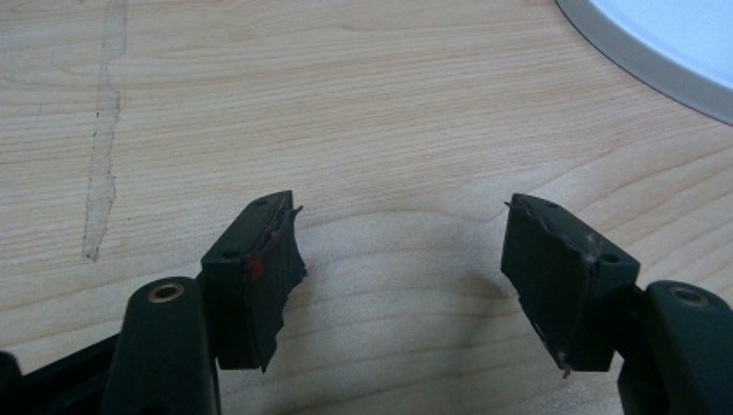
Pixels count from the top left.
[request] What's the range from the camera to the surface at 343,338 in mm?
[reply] 103 mm
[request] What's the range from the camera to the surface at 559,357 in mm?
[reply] 75 mm
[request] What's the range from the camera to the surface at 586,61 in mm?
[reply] 162 mm
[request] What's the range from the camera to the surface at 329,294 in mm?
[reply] 110 mm
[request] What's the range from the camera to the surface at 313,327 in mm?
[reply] 105 mm
